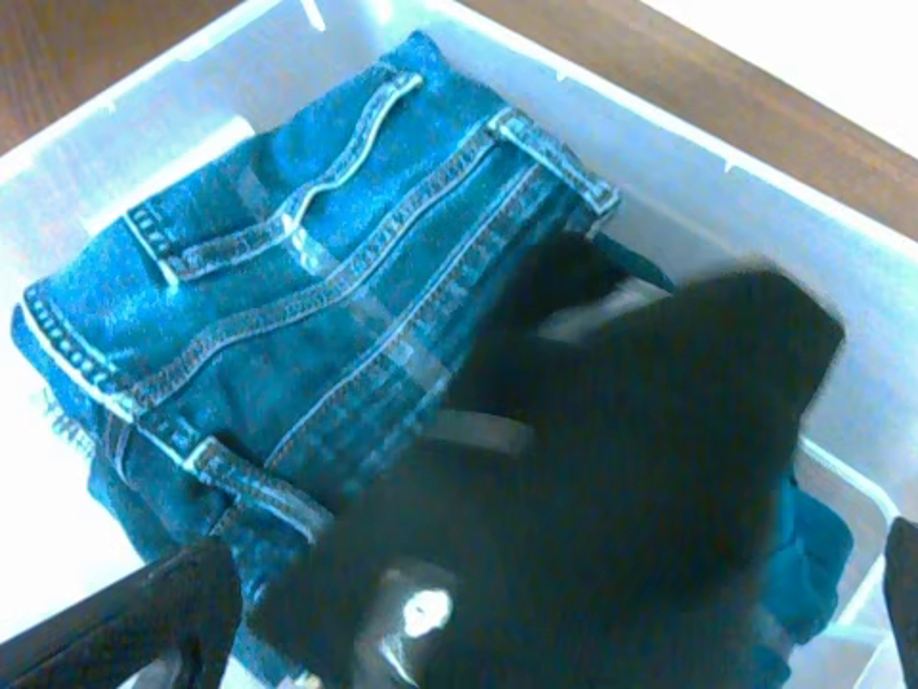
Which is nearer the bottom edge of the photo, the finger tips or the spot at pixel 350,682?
The spot at pixel 350,682
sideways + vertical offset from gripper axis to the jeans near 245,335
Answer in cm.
Left 11.4 cm / down 2.8 cm
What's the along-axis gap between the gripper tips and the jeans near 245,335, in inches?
Roughly 5.9 in
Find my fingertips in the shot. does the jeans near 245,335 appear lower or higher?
Higher
